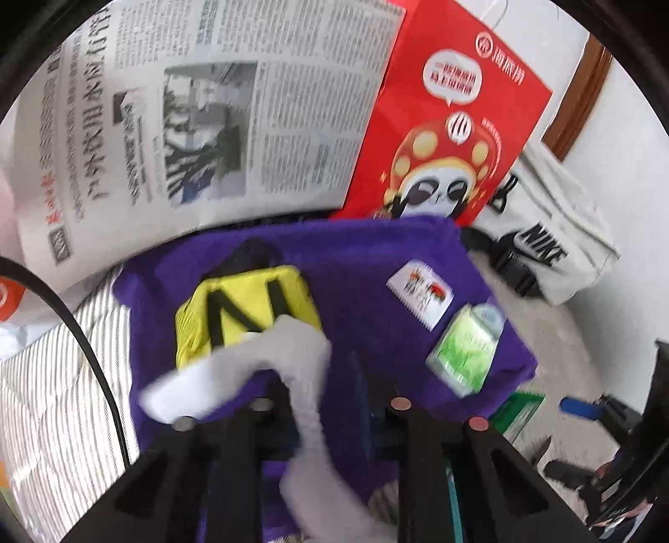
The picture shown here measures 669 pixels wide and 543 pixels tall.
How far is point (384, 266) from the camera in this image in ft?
0.848

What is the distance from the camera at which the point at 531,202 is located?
0.272 meters

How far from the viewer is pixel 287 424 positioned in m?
0.078

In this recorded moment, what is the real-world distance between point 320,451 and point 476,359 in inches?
6.92

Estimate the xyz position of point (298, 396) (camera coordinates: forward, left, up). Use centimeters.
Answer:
(9.8, 1.3, -4.4)

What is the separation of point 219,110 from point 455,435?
0.676 ft

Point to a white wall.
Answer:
(618,137)

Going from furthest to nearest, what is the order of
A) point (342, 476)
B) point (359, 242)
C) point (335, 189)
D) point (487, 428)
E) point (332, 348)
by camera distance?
point (359, 242) → point (335, 189) → point (332, 348) → point (342, 476) → point (487, 428)

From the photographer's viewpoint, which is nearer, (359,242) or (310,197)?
(310,197)

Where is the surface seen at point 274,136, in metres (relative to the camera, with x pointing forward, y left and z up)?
(0.156, 0.040, 0.109)

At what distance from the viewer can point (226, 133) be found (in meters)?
0.139

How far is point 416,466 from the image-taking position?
0.052 meters

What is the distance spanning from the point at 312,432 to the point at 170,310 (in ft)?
0.470

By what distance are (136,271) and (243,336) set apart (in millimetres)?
98

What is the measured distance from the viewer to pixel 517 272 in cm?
30.4

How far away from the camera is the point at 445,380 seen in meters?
0.196

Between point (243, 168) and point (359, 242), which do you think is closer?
point (243, 168)

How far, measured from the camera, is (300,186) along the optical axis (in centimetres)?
19.7
